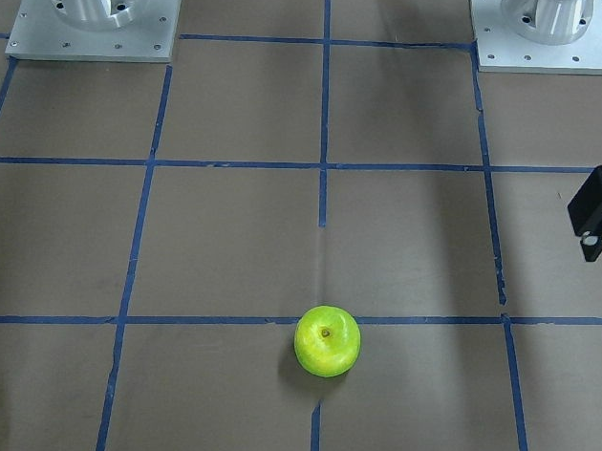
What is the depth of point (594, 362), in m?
0.839
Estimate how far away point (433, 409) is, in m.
0.801
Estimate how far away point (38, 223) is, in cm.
90.5
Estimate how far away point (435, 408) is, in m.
0.802
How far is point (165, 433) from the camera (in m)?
0.774
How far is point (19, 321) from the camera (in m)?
0.832
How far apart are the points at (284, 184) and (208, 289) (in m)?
0.186
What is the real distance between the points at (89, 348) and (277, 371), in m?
0.235
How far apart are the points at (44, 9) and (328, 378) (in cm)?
77.4
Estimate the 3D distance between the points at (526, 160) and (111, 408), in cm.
65.6
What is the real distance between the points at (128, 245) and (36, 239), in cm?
12.2
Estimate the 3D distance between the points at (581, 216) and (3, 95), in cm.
89.4
